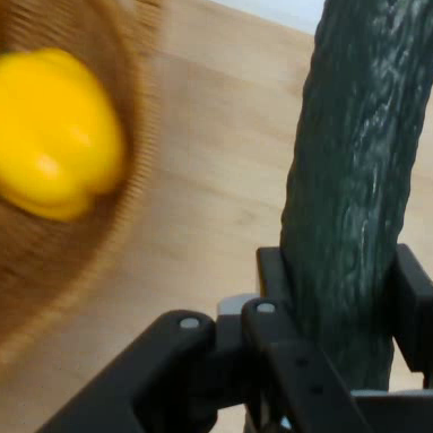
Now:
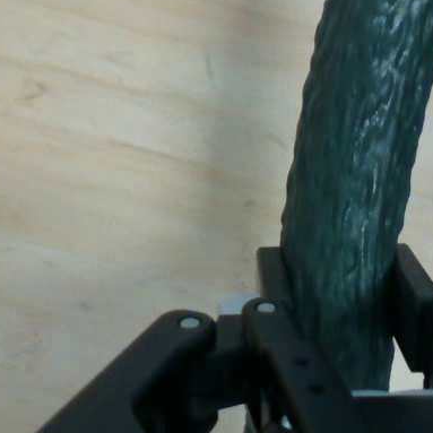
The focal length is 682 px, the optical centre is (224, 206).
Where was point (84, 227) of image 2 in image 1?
hidden
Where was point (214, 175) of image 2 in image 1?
hidden
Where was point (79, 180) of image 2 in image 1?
hidden
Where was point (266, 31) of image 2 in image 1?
hidden
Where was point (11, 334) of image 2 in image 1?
hidden
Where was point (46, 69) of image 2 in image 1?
[247, 213]
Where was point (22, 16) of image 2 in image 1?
[231, 175]
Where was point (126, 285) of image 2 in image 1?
hidden
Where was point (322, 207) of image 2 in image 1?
moved
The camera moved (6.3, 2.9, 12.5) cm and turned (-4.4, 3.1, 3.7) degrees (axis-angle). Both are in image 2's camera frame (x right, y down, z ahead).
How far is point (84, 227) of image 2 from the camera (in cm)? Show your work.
In image 1: hidden, so can't triangulate
Depth ~ 26.8 cm
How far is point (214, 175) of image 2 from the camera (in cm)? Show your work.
In image 1: hidden, so can't triangulate
Depth ~ 27.9 cm
